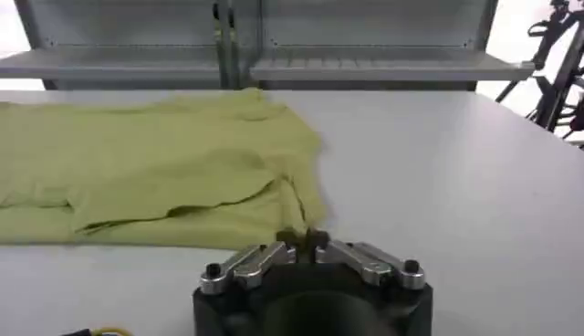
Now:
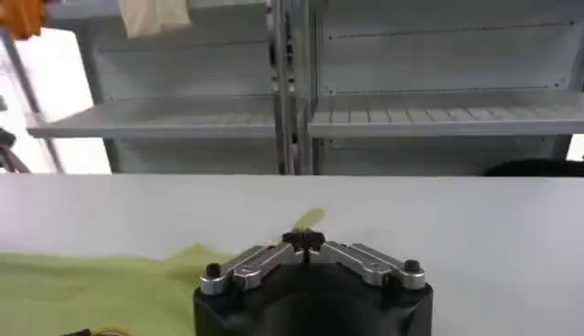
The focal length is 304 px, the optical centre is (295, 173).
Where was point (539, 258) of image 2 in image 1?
[383, 128]
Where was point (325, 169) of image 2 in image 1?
hidden
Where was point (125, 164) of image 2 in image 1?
hidden
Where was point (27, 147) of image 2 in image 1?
out of view
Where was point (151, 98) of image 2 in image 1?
[96, 45]
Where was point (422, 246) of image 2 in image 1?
[310, 123]
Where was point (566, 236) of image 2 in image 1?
[406, 119]
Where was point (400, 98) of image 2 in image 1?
[336, 51]
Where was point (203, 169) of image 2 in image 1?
hidden
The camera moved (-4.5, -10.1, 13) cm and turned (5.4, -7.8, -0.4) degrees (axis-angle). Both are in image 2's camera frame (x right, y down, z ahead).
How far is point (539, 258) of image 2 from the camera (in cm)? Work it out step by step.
In image 1: (383, 128)
Lens distortion: small
Corrected for the turn = (383, 128) rotated by (-5.4, 7.8, 0.4) degrees = (429, 156)
Shift in x = 429 - 539 = -110 px
Pixels from centre = 429 - 295 = 134 px
Depth = (focal length × move right - pixels from centre × move ahead) / shift = (304 × (-4.5) - 134 × 13) / (-110) = (-1368 - 1742) / (-110) = -3110 / (-110) = 28.3 cm
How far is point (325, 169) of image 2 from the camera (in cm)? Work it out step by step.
In image 1: hidden, so can't triangulate
Depth ≈ 128.9 cm
